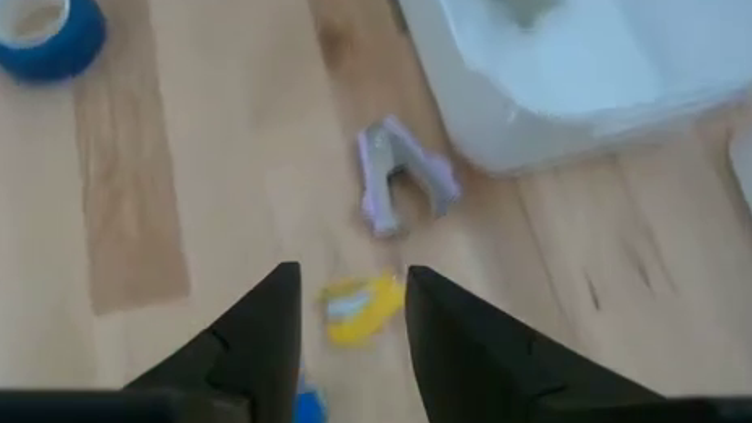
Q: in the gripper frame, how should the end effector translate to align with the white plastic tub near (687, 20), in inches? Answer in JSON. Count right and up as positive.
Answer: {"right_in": 6.9, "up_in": 1.8}
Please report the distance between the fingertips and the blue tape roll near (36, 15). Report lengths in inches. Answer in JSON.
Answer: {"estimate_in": 9.6}
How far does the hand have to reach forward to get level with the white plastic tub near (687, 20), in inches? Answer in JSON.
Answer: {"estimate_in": 7.0}
